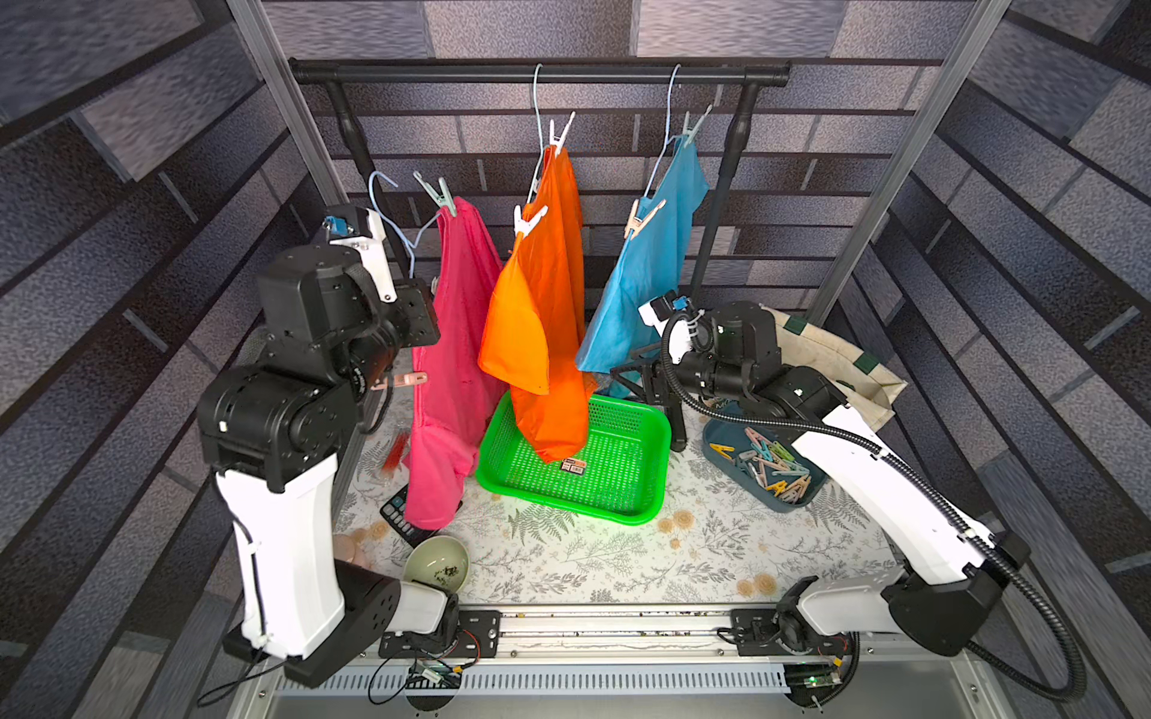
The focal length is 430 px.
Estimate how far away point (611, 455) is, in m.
0.971
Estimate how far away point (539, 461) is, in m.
0.966
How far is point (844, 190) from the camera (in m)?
0.971
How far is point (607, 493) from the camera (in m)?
0.921
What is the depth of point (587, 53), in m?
0.779
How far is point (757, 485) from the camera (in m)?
0.897
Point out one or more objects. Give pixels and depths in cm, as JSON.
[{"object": "beige clothespin", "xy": [636, 223], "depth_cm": 60.3}]
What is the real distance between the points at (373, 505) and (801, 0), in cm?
122.5
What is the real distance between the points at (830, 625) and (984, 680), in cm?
38.0
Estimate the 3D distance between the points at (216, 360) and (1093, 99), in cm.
127.3
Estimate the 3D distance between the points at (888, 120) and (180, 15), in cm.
118.9
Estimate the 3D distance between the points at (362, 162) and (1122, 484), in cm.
112.2
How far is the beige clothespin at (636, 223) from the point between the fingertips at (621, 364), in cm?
20.8
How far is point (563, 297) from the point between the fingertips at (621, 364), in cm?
22.1
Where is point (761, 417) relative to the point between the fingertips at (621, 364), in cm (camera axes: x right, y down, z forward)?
14.3, 6.1, -17.5
